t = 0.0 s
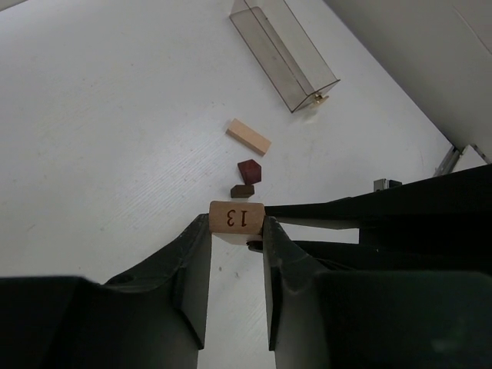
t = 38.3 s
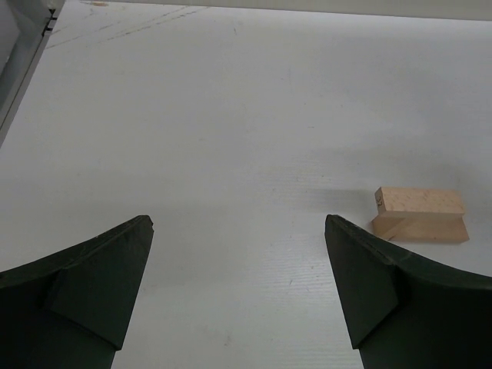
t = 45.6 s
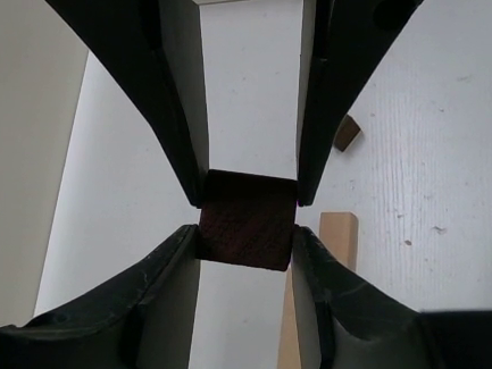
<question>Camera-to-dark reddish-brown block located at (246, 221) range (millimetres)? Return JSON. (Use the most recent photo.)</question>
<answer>{"estimate_mm": 140}</answer>
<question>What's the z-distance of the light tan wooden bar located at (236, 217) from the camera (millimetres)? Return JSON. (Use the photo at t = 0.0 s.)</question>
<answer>{"estimate_mm": 138}</answer>
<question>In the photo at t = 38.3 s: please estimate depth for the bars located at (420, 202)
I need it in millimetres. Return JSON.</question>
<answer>{"estimate_mm": 269}</answer>
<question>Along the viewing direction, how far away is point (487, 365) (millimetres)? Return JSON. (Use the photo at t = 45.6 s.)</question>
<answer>{"estimate_mm": 31}</answer>
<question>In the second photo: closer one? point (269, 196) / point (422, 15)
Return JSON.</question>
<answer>{"estimate": "point (269, 196)"}</answer>
